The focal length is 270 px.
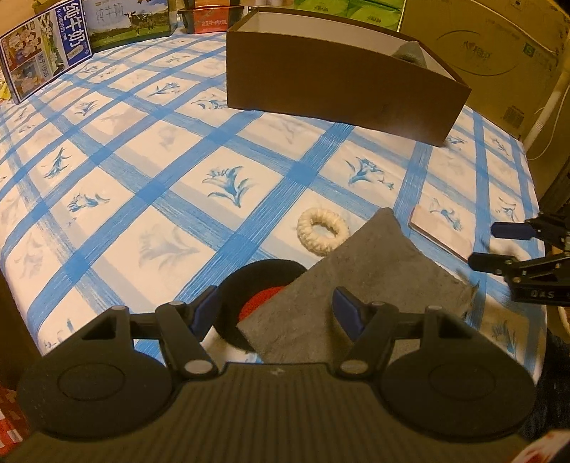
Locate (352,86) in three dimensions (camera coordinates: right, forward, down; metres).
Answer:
(0.098, 0.303, -0.182)

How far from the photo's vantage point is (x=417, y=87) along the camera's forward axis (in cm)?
28.3

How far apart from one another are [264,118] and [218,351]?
29.3 centimetres

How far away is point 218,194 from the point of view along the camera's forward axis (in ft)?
0.855

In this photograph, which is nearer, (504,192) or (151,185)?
(151,185)

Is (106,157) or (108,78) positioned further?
(108,78)

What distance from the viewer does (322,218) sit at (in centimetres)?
24.1

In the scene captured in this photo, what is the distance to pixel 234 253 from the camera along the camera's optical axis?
8.88 inches

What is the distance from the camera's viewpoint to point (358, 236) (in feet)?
0.718

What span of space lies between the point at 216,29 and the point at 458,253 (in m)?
0.804

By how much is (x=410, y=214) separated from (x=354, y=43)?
1.306ft

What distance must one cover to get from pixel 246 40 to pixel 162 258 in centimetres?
26.6

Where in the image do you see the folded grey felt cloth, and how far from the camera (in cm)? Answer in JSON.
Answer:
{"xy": [360, 285], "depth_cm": 19.9}

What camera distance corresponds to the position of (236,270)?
21.7 centimetres

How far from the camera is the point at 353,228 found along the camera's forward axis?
0.251 meters

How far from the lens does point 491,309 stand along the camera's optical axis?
20.7 cm

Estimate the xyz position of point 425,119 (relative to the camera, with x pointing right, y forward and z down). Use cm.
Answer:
(21.7, 32.2, -15.6)
